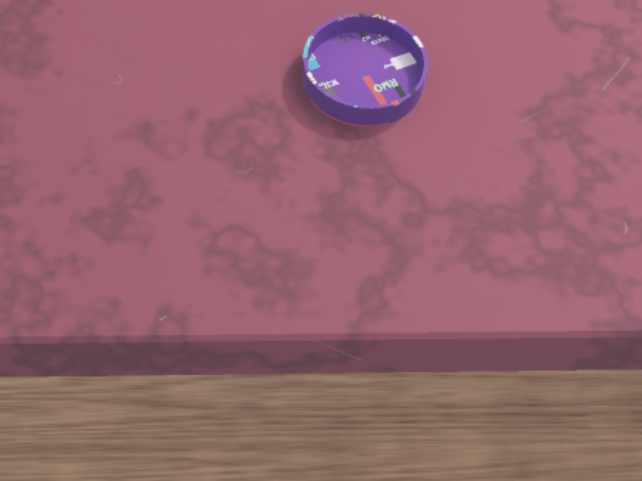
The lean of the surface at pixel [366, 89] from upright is 90°.
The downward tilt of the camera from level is 54°.
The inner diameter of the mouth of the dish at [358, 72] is 2 inches.
